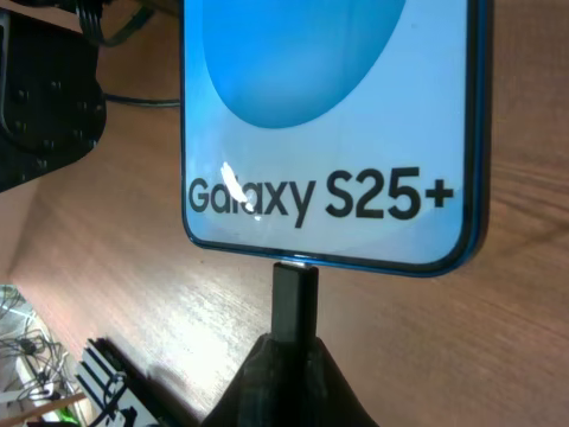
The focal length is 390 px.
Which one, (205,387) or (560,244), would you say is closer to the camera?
(560,244)

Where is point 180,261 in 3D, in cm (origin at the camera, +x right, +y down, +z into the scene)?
(-12.8, 5.9, 48.1)

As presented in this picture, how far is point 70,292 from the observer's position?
0.62m

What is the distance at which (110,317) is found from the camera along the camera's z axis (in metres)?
0.54

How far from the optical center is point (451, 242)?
0.216ft

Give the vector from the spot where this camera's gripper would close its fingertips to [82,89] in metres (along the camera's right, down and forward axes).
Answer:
(-0.100, -0.095, 0.093)

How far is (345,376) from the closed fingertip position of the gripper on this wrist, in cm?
26.5

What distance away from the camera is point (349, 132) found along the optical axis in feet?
0.25

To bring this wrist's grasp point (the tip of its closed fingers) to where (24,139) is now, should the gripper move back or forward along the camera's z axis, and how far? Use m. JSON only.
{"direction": "forward", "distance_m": 0.083}

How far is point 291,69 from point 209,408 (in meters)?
0.41

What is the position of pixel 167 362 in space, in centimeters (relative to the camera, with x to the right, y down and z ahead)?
(-13.9, 17.7, 46.1)

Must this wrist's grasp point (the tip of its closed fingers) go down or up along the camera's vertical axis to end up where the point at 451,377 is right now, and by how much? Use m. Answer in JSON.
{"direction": "down", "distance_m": 0.089}

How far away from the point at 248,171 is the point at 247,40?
32mm

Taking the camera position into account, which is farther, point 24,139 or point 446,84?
point 24,139

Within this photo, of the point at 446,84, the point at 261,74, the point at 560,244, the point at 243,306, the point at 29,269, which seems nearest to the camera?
the point at 446,84

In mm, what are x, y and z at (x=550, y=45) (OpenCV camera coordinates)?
(205, -130, 288)

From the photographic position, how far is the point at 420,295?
309 mm

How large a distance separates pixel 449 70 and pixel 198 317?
42.6cm

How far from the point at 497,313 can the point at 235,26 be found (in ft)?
0.90

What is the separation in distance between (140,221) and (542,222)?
47.4 centimetres

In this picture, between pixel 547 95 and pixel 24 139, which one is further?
pixel 547 95

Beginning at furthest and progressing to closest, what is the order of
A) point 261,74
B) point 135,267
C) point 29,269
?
point 29,269, point 135,267, point 261,74

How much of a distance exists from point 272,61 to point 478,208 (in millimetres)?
55

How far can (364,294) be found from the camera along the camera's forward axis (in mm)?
336

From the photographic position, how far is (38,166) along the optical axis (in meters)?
0.19

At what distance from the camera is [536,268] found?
0.27m

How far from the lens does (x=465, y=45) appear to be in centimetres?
6.4
